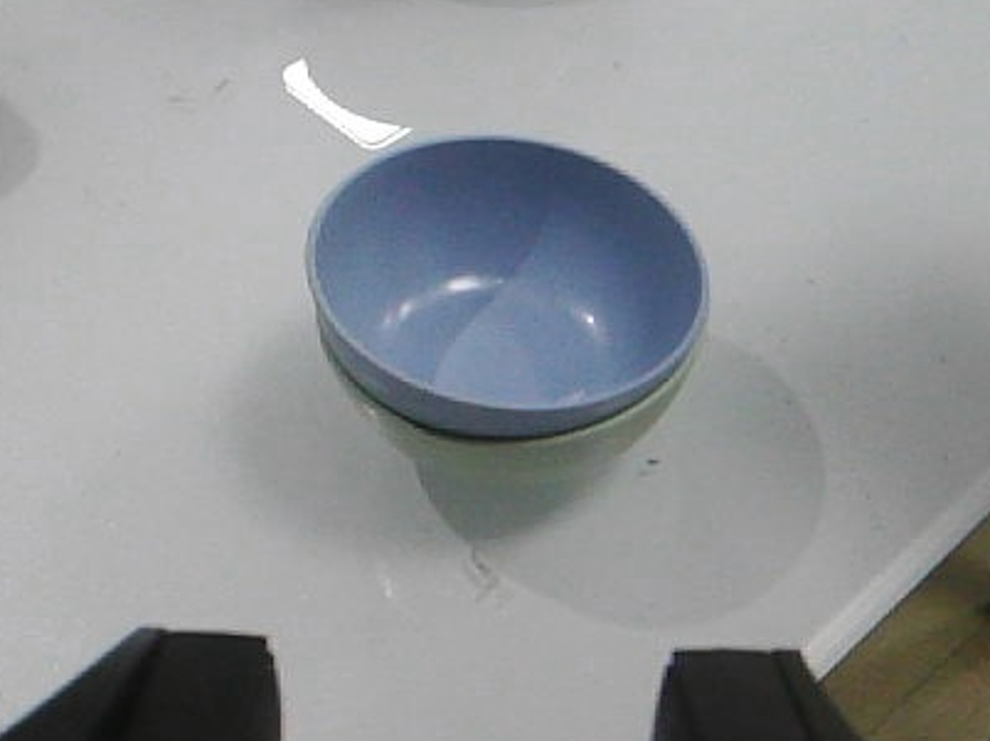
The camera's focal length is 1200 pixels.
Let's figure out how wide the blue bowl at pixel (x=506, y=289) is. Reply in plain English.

Side to side, the width of the blue bowl at pixel (x=506, y=289) is about 13.0 cm.

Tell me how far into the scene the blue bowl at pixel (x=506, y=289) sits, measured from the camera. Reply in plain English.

From where the picture was taken, the blue bowl at pixel (x=506, y=289) is about 45.8 cm away.

